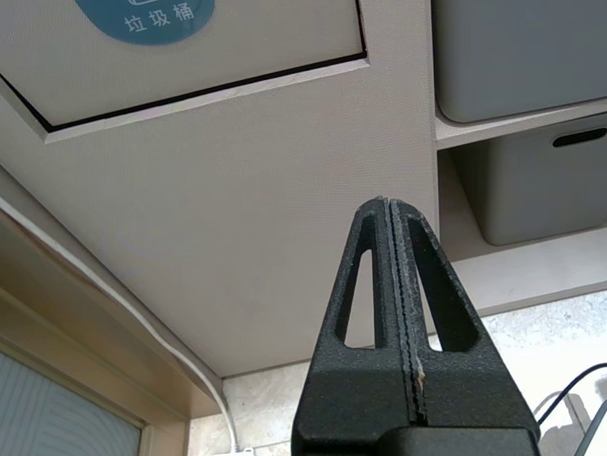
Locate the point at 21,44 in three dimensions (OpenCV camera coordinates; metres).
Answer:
(-0.203, -0.133, 0.350)

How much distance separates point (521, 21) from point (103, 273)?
1.642 feet

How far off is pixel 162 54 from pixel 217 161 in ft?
0.34

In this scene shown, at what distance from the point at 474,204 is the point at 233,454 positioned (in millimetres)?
606

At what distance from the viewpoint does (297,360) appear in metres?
0.79

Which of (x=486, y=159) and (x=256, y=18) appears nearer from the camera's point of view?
(x=256, y=18)

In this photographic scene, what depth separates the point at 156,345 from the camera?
0.66 m

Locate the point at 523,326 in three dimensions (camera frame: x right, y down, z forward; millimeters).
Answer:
(388, 173, 759)

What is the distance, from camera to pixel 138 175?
17.34 inches

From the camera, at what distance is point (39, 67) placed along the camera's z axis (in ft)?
1.21

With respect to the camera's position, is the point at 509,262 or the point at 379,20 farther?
the point at 509,262

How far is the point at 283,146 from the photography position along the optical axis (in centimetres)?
43.1

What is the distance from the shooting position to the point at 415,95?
0.40 m

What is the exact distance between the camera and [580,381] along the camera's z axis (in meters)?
0.68

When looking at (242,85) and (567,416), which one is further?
(567,416)

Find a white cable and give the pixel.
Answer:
(117, 299)

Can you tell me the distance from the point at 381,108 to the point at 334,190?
0.11m

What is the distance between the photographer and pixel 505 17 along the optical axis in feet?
1.21
